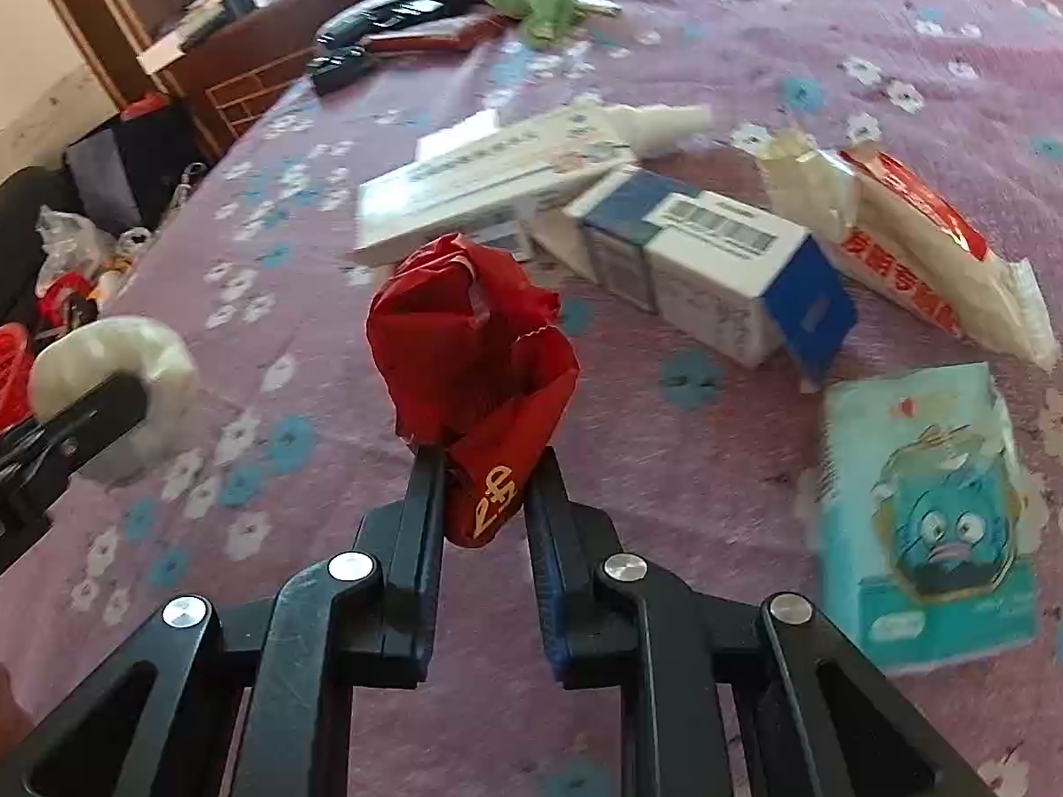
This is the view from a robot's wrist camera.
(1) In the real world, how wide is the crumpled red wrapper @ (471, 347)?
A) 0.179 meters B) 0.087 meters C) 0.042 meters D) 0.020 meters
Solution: C
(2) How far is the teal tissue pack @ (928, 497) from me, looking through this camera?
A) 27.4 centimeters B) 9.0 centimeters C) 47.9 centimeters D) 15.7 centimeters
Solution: B
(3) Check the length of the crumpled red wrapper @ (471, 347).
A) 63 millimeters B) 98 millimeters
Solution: A
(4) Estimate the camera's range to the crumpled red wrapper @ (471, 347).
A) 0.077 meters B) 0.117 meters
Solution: B
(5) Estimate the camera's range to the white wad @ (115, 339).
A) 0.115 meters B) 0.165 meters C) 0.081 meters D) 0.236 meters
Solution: B
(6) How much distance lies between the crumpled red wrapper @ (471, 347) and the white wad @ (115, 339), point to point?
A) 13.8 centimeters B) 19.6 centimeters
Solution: A
